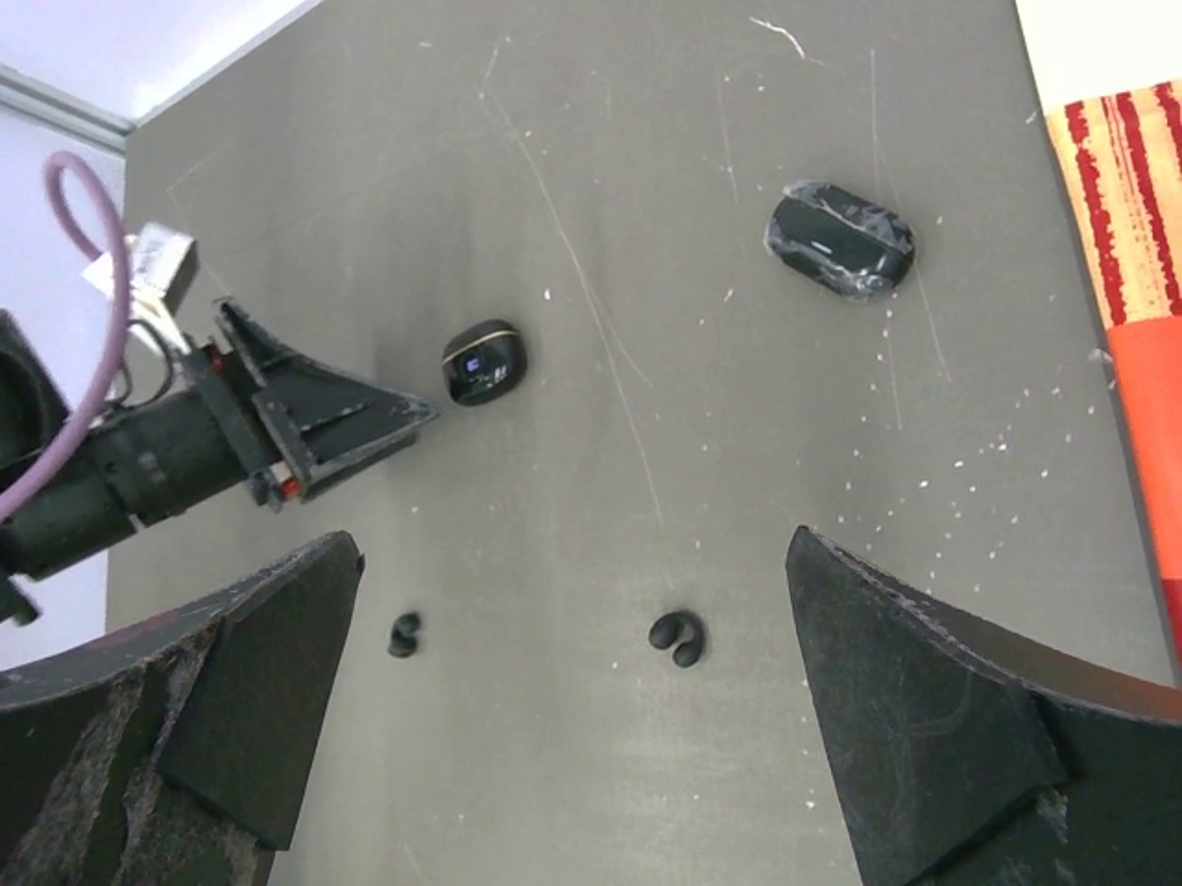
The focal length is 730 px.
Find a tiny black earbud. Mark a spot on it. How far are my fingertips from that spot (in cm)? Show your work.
Where the fingertips would meet: pixel (572, 547), depth ≈ 14.9 cm
Tiny black earbud: pixel (684, 622), depth ≈ 35.2 cm
Forward = object depth − fingertip depth = 35.2 − 14.9 = 20.3 cm
Right of the fingertips ≈ 4.9 cm
Down from the fingertips ≈ 6.5 cm
Distance = √(forward² + right² + down²) = √(20.3² + 4.9² + 6.5²) = 21.9 cm
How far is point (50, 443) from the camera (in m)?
0.322
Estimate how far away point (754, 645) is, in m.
0.338
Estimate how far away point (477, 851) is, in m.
0.411
